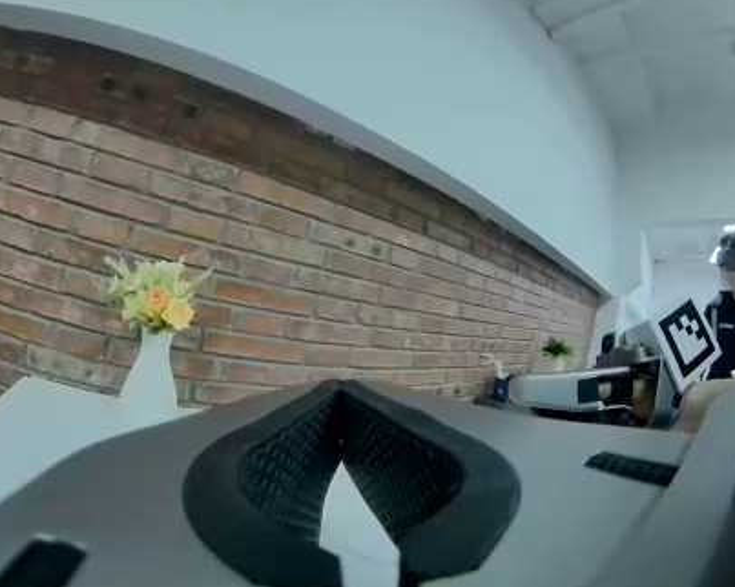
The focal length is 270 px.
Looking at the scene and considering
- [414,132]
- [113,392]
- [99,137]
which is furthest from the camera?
[414,132]

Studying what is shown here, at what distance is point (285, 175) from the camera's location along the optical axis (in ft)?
1.83

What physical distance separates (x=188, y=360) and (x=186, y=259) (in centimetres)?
20.9

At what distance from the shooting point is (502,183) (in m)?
0.80

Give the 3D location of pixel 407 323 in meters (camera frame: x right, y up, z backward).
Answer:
(0.119, -0.090, -0.824)

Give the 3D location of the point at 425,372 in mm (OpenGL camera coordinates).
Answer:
(191, -260, -901)

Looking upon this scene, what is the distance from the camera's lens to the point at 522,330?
1.27 metres

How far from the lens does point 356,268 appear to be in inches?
27.45

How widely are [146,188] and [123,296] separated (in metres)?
0.22

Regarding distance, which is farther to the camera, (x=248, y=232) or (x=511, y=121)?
(x=511, y=121)

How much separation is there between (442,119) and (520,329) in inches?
40.85

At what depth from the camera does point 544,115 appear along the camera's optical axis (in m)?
0.99

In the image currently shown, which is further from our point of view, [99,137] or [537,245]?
[537,245]

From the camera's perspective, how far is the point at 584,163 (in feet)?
4.43

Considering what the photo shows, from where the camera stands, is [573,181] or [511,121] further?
[573,181]

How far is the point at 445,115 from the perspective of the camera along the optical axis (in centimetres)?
62.7

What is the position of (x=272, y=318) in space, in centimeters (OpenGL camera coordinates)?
(-20.9, -5.8, -59.2)

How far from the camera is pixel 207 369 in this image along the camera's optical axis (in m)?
0.53

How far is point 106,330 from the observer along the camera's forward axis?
0.40 metres

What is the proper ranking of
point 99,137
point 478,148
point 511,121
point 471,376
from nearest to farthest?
1. point 99,137
2. point 478,148
3. point 511,121
4. point 471,376

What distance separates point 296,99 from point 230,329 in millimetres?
489

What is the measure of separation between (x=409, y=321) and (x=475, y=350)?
39.3cm

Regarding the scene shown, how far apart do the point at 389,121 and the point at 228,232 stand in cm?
42.4
